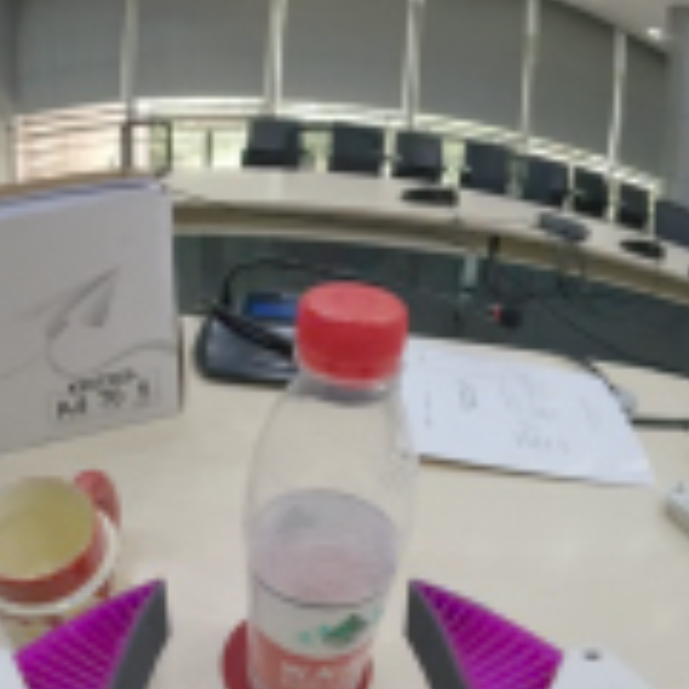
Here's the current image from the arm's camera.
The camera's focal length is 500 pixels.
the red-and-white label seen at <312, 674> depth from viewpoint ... 19.0 centimeters
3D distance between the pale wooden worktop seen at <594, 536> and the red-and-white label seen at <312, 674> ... 29.9 centimeters
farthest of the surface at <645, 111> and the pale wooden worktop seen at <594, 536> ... the surface at <645, 111>
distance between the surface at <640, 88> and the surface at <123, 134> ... 586.8 centimeters
